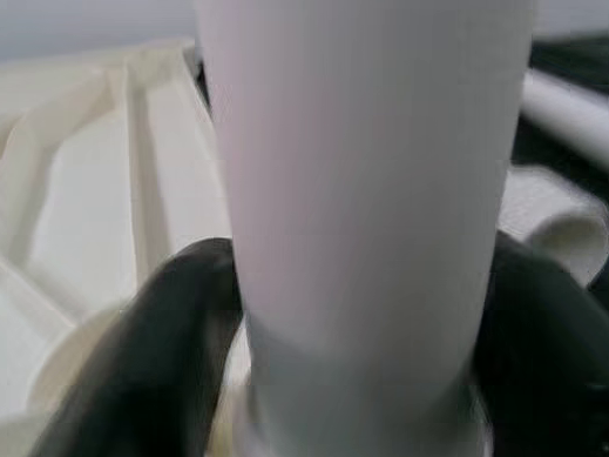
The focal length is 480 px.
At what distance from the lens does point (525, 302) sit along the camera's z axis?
2.52 inches

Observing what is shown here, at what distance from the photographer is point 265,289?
0.06 m

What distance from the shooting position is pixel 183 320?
6.5cm

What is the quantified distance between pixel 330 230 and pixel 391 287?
0.01 m

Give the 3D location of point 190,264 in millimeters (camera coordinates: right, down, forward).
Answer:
(-18, 6, 73)

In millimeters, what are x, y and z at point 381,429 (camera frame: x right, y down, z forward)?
(11, 28, 67)

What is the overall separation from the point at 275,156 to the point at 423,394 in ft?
0.12

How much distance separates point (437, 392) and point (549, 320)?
1.8 cm

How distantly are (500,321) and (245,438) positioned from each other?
4.7 centimetres

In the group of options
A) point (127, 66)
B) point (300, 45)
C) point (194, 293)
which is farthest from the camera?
point (127, 66)

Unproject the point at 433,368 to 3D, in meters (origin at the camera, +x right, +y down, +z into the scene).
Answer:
(0.017, 0.018, 0.063)

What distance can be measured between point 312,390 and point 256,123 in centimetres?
3.7

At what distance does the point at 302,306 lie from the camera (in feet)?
0.20

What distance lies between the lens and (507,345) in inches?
2.51

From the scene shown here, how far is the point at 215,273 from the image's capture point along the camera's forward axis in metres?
0.07

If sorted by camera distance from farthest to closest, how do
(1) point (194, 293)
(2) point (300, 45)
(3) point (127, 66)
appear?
(3) point (127, 66), (1) point (194, 293), (2) point (300, 45)

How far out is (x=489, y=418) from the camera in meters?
0.07

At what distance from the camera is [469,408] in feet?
0.24

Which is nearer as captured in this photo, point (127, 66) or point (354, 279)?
point (354, 279)

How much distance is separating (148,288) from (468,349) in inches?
1.84

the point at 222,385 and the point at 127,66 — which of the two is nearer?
the point at 222,385

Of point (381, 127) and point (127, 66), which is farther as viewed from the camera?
point (127, 66)

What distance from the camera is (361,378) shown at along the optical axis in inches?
2.46
